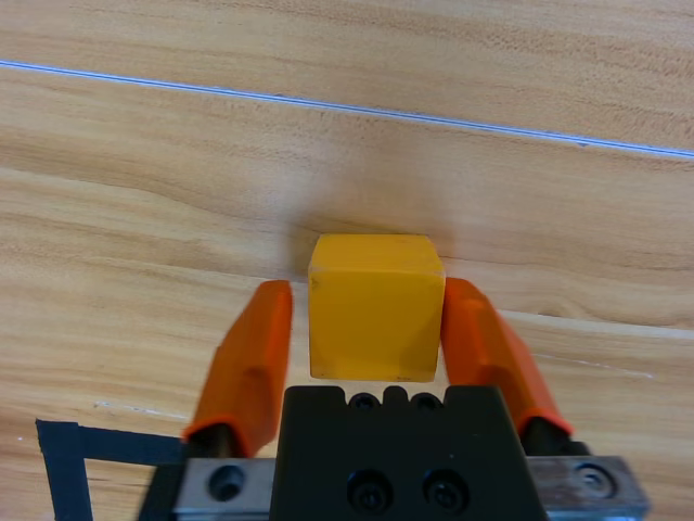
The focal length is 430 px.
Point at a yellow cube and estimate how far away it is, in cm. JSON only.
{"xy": [376, 287], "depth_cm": 12.4}
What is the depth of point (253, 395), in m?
0.097
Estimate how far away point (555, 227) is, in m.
0.155
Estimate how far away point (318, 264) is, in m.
0.126
